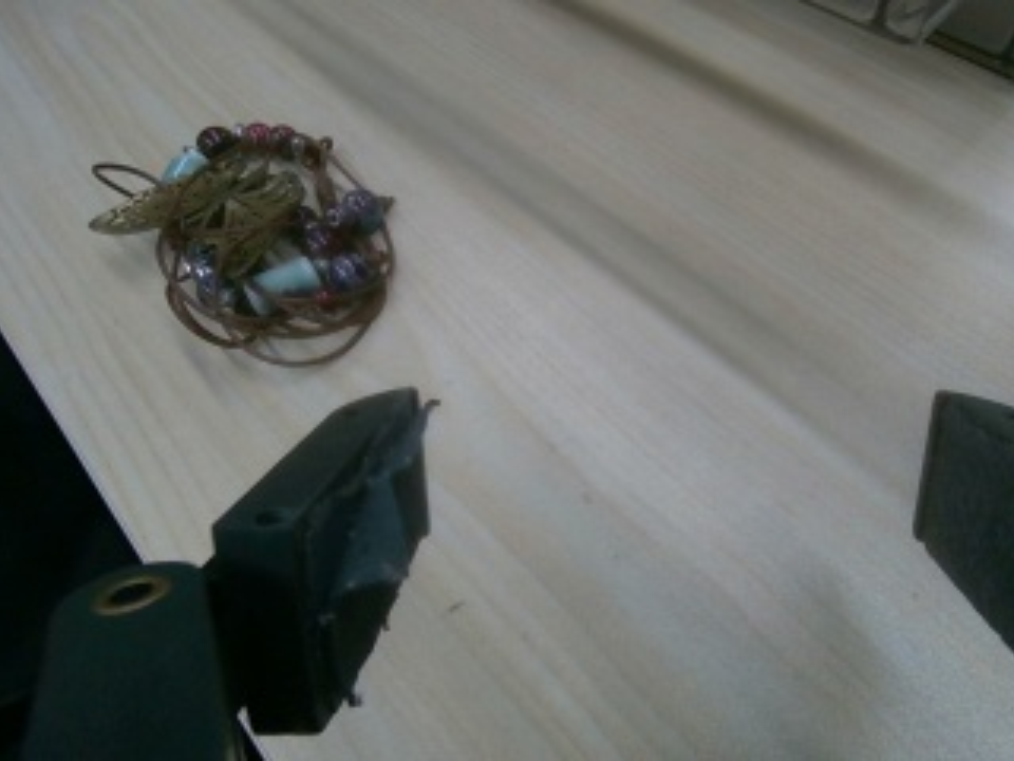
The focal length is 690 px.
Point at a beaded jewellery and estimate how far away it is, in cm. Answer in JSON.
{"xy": [274, 267], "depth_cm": 15.5}
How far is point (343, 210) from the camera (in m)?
0.16
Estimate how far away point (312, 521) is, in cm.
6.4
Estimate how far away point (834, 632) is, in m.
0.12
